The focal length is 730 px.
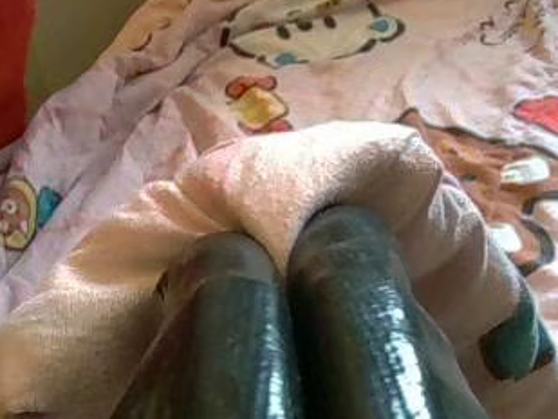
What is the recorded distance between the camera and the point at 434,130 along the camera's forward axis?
2.317 ft

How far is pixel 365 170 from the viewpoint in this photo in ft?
0.33

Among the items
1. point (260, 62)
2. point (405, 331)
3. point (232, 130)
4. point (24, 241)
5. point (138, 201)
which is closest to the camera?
point (405, 331)

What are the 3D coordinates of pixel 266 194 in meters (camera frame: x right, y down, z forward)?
(-0.002, -0.002, 0.093)

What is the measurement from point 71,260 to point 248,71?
721 millimetres

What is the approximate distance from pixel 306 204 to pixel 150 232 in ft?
0.07

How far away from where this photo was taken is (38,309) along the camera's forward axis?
96mm

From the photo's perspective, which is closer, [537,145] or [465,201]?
[465,201]

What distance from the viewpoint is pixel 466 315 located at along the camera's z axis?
11.7cm

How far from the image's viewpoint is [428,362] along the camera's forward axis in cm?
6.3

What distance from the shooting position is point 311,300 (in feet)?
0.25

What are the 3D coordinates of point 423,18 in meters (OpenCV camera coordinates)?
(0.171, -0.227, 0.900)

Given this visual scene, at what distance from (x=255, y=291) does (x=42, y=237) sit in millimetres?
550

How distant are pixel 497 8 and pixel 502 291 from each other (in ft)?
2.81

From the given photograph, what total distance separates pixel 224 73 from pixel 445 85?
236 mm

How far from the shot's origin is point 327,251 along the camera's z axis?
8.4 cm

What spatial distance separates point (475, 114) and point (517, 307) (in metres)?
0.63

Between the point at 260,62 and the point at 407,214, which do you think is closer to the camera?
the point at 407,214

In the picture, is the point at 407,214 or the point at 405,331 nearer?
the point at 405,331

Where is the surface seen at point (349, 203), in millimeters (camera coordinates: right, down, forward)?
(9, -1, 100)

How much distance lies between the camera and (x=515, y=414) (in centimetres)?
12.2

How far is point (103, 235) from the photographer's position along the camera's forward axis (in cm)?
10.3

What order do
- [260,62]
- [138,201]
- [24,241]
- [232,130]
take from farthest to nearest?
[260,62] → [232,130] → [24,241] → [138,201]
